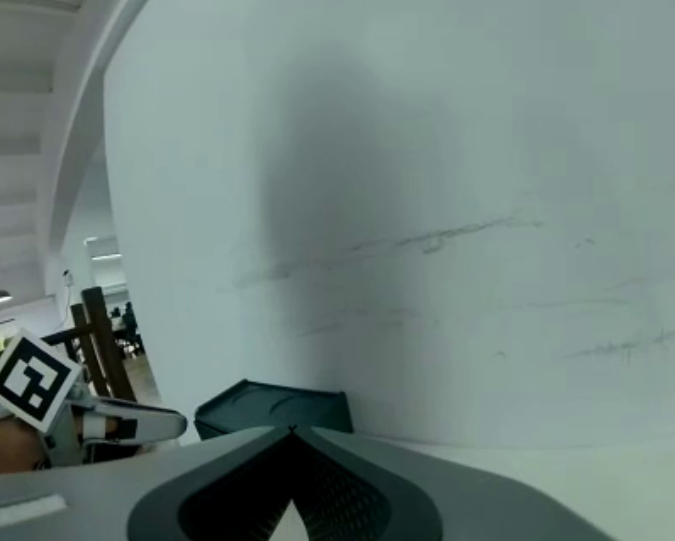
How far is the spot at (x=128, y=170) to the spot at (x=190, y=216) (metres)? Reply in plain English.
Taking depth into account, the spot at (x=128, y=170) and the spot at (x=190, y=216) are 0.427 m apart.
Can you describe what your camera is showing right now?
A pale, scuffed wall fills most of the view, with part of a gripper along the bottom and a black-and-white marker, dark wooden posts and a room beyond on the left.
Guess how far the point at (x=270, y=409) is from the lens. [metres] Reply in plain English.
The estimated depth of the point at (x=270, y=409) from the camera is 0.375 m.
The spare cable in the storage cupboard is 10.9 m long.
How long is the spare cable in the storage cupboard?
10.9 m
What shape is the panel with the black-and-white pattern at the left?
Square, tilted on a corner.
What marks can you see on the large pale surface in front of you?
It has dark, roughly horizontal scuffs and scratches.
